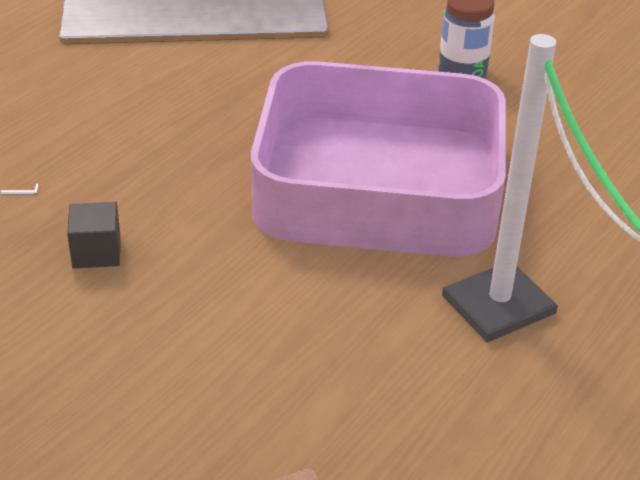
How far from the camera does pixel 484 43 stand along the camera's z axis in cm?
141.7

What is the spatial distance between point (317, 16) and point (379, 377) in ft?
2.071

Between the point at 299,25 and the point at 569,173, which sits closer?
the point at 569,173

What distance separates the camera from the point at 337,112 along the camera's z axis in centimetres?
137.9

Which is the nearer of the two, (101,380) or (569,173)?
(101,380)

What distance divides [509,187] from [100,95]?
0.577m

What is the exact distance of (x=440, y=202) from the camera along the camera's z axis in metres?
1.166

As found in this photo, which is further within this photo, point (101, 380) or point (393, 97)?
point (393, 97)

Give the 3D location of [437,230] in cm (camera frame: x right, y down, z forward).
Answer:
(11.8, -1.0, 118.9)

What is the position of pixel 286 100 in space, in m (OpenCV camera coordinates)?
(-0.038, -0.159, 1.356)

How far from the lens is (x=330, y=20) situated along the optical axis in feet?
5.136

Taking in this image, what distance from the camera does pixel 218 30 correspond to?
1515 mm

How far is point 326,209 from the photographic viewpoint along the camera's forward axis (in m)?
1.188

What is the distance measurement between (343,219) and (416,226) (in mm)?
74

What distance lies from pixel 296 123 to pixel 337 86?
6.6 cm

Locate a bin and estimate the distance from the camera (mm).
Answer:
[380, 149], 1342 mm

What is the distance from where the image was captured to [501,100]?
4.246 ft

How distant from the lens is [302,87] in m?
1.357
